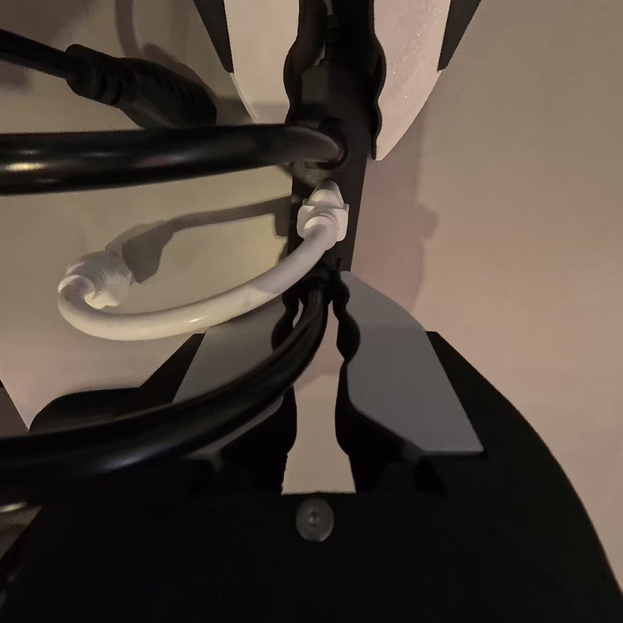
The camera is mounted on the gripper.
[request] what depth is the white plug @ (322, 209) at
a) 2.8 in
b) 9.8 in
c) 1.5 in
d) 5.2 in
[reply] d) 5.2 in
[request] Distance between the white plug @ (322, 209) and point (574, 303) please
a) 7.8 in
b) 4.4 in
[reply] a) 7.8 in
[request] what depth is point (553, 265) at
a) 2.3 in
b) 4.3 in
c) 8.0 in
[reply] c) 8.0 in
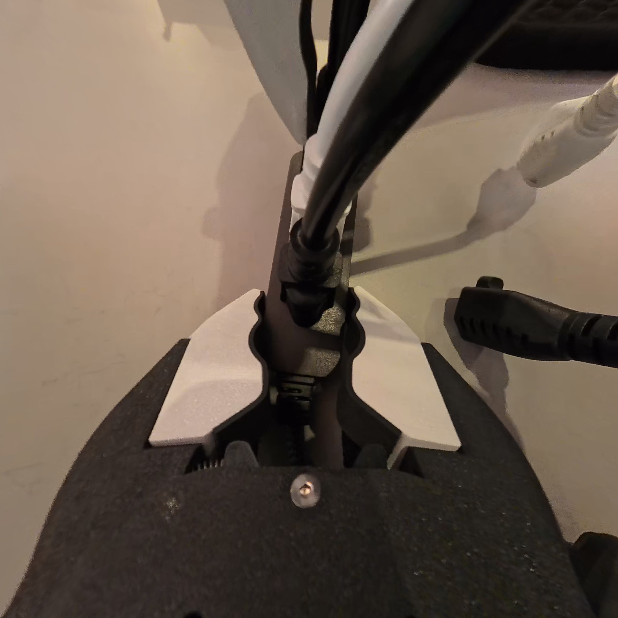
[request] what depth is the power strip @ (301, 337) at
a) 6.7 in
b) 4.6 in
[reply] b) 4.6 in
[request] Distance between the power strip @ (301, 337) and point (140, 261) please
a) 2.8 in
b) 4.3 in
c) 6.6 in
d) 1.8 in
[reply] b) 4.3 in
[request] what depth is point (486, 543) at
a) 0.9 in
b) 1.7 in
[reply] b) 1.7 in
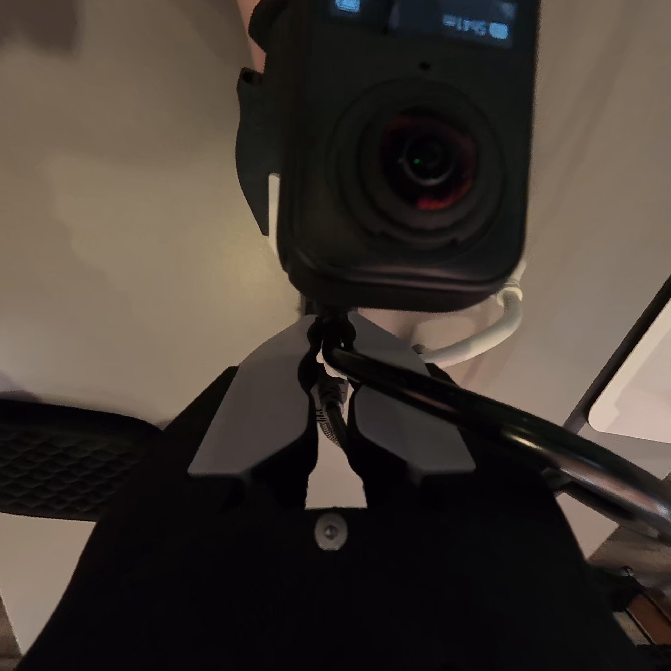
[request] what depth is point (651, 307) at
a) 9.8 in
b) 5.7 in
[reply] a) 9.8 in
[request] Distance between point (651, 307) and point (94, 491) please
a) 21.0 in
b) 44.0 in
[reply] a) 21.0 in
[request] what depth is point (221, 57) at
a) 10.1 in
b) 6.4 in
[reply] b) 6.4 in
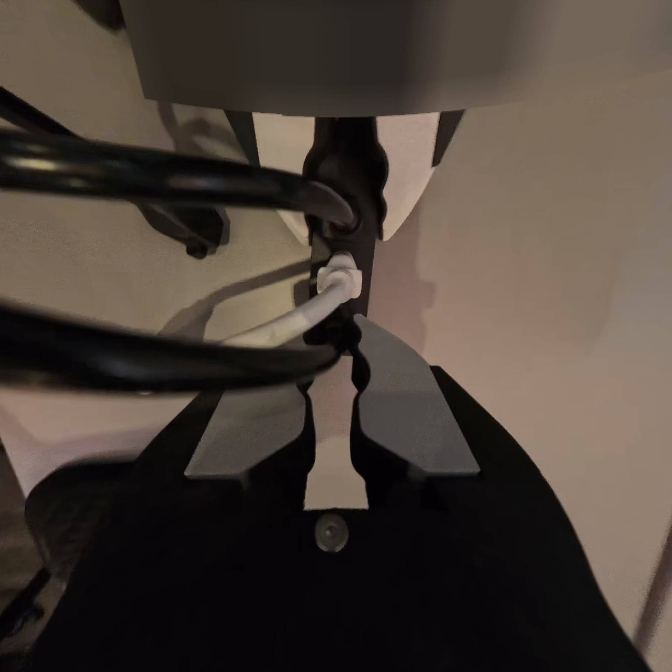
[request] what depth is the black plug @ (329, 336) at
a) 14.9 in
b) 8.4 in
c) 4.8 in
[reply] c) 4.8 in
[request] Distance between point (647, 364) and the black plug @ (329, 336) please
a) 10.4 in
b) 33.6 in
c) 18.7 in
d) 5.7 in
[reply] a) 10.4 in
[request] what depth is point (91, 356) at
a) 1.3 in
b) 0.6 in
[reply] a) 1.3 in
